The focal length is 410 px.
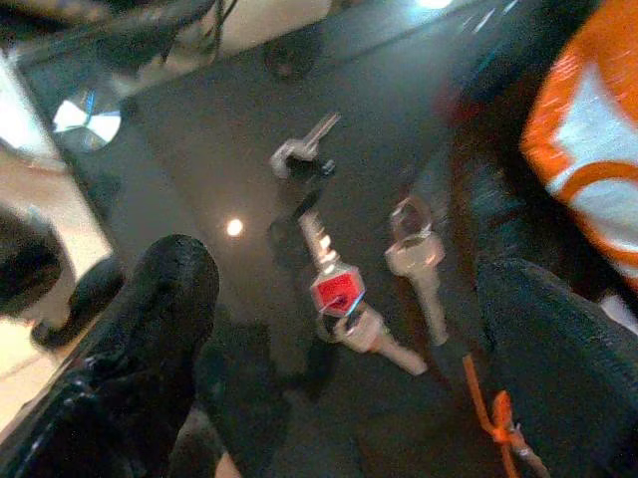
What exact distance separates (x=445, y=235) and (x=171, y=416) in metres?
0.17

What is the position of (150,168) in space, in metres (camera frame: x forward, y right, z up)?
(0.193, -0.081, 0.032)

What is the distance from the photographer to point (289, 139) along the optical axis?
0.683 feet

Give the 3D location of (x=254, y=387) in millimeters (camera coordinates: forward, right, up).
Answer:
(175, -28, -67)

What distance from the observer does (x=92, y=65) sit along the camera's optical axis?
0.662 ft

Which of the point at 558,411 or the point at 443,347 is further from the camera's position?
the point at 443,347

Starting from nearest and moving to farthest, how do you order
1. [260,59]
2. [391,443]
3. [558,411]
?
[558,411], [391,443], [260,59]

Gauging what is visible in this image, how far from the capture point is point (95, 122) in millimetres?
194

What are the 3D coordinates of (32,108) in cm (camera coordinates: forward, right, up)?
(19.2, -13.7, 6.1)

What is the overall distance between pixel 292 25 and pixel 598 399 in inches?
8.98

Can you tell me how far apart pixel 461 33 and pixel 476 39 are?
0.40 inches

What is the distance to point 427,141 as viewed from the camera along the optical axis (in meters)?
0.22

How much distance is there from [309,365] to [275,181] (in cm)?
8.9

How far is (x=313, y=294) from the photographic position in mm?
189

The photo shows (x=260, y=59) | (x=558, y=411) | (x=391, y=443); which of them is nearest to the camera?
(x=558, y=411)

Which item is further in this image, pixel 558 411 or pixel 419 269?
pixel 419 269

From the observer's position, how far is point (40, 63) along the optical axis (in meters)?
0.20

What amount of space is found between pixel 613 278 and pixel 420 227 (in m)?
0.11

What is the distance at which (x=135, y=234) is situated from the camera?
184 millimetres

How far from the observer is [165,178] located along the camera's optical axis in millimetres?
193

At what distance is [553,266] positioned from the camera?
216 mm

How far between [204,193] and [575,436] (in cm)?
16.9
